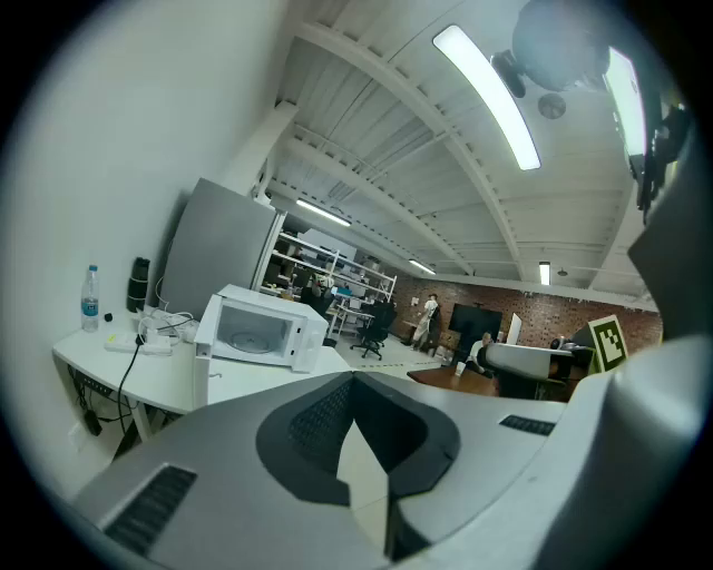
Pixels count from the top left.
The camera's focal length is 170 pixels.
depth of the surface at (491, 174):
1.43 m
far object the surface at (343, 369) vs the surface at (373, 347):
the surface at (373, 347)
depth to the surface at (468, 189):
1.86 m
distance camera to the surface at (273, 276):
3.06 m
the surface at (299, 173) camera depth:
2.72 m
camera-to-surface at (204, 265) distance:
0.72 m
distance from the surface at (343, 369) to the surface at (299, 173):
3.32 m
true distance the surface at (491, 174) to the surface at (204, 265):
2.76 m
